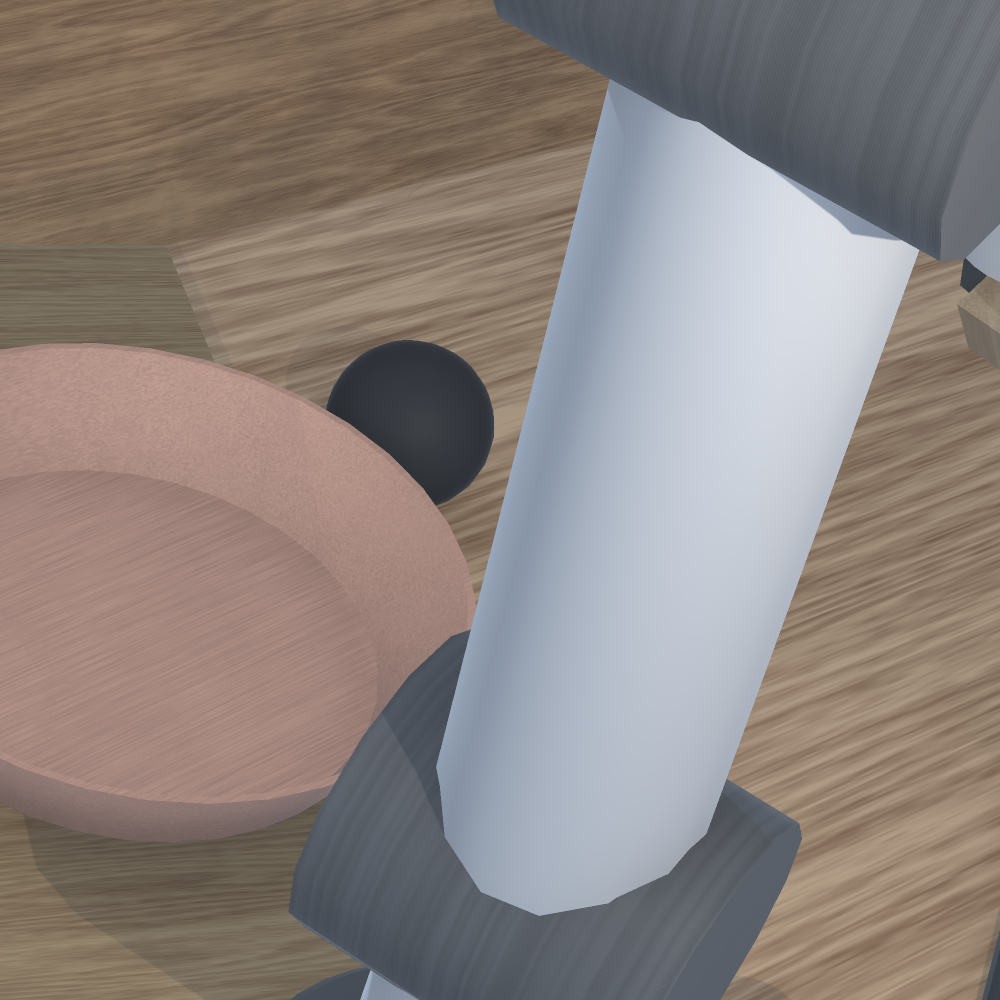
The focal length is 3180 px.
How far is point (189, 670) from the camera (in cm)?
115.0
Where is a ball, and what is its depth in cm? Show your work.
Position in the image: (420, 412)
Endpoints: (361, 355), (484, 463)
Span in pixels = √((484 - 361)² + (463 - 355)²) = 164 px
True span ≈ 6.4 cm
Depth = focal length × true span / span in pixels = 3180 × 6.4 / 164 = 124.1 cm
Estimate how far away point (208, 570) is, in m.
1.194
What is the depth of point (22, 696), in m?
1.119
